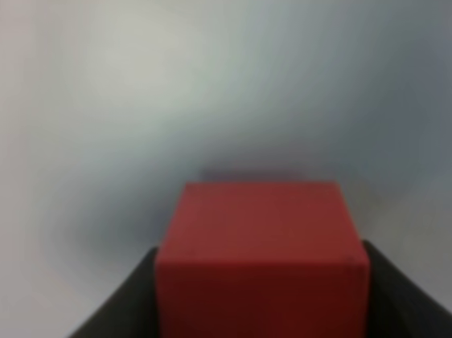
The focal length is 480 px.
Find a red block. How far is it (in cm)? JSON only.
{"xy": [261, 259], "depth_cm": 9.9}
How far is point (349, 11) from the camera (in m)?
0.124
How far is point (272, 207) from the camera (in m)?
0.119
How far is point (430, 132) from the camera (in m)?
0.132
